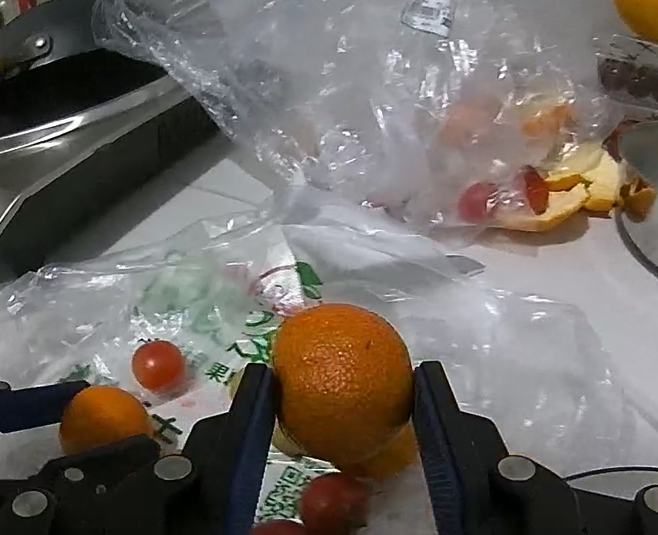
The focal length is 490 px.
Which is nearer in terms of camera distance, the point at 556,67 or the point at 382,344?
the point at 382,344

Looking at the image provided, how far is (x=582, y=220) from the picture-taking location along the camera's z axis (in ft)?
1.091

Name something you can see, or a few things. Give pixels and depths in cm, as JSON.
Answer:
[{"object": "stove", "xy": [55, 171], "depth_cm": 28.7}]

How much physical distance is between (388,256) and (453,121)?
0.112 metres

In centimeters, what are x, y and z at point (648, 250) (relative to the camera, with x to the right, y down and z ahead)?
(21.0, -0.9, 27.5)

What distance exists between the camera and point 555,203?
0.310m

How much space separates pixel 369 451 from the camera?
113 millimetres

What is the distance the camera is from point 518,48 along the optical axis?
349 mm

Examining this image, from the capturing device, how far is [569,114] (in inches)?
13.96

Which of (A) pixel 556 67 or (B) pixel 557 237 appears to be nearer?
(B) pixel 557 237

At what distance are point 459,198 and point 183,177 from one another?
25.4 cm

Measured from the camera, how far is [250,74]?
1.207 feet

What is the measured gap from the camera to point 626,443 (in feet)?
0.545

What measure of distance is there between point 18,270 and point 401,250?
0.880 feet

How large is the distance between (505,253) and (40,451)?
0.301 meters

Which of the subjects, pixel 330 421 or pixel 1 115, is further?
pixel 1 115

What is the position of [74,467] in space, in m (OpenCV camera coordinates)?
(-0.089, 0.070, 0.145)

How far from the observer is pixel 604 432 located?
172 mm
